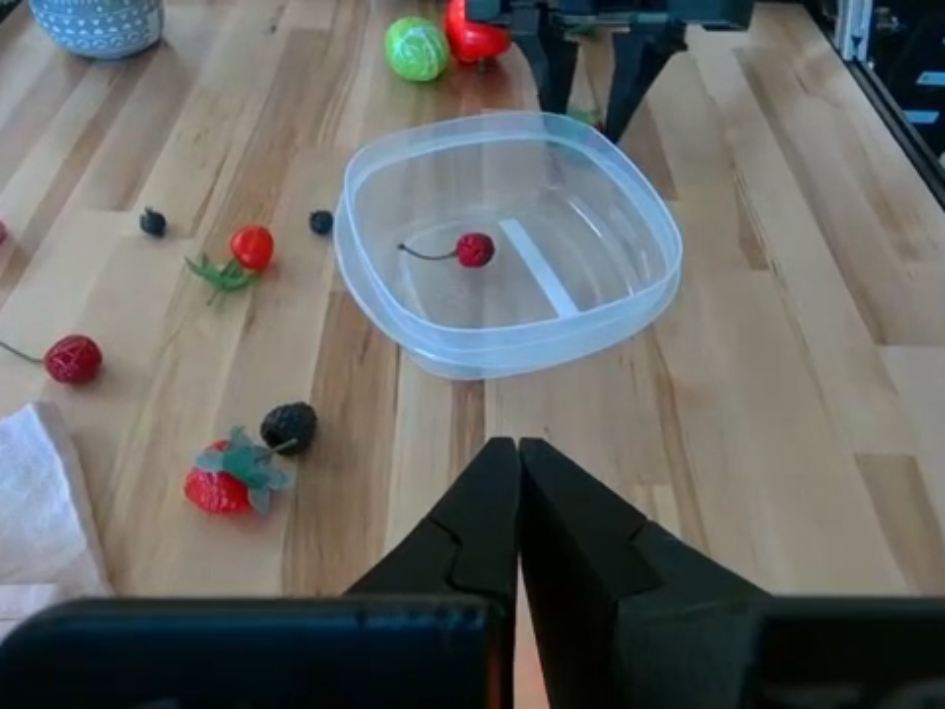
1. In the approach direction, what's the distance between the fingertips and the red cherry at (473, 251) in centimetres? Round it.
About 28 cm.
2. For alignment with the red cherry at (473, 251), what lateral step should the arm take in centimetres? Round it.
Just about 1 cm left.
